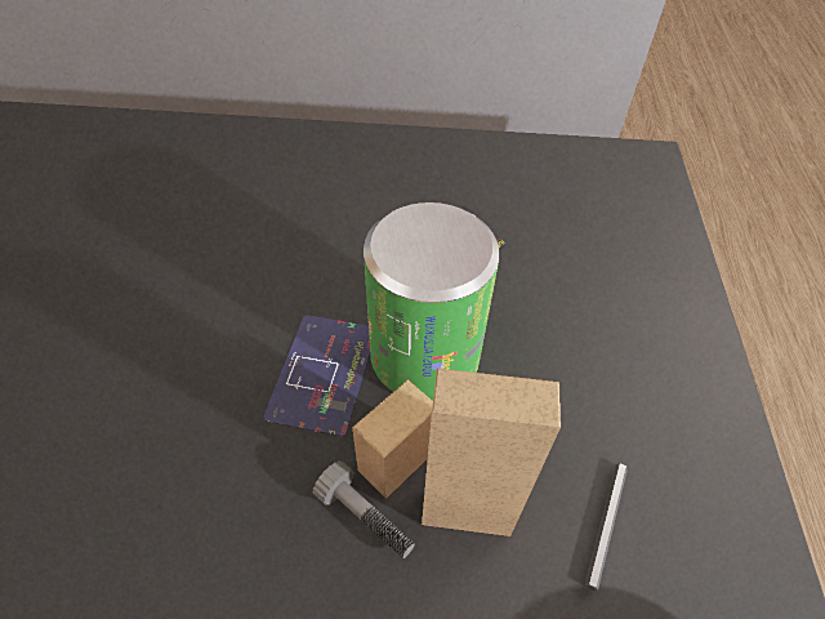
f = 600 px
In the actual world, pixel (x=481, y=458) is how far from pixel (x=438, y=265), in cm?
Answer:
10.4 centimeters
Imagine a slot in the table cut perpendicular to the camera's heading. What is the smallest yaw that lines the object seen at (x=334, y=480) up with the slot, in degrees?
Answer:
41 deg
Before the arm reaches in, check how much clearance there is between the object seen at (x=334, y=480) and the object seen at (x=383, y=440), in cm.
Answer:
0.5 centimeters
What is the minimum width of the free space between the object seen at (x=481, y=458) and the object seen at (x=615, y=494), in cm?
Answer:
4.4 centimeters
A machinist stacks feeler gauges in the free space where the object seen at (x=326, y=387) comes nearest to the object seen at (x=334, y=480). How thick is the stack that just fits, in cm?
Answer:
2.5 centimeters
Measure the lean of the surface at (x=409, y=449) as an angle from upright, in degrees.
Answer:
0 deg
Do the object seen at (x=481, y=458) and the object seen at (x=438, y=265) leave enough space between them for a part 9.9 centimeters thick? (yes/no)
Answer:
no
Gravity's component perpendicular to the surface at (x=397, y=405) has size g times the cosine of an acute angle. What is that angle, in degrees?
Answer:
0 deg
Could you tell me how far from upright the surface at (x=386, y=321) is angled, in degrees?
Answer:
0 deg
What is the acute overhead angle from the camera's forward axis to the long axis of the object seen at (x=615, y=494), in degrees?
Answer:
23 deg
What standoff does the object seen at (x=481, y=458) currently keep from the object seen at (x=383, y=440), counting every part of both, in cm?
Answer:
1.3 centimeters
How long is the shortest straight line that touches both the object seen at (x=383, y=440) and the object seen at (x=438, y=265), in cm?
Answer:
1.8 centimeters
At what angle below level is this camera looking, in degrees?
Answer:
52 deg
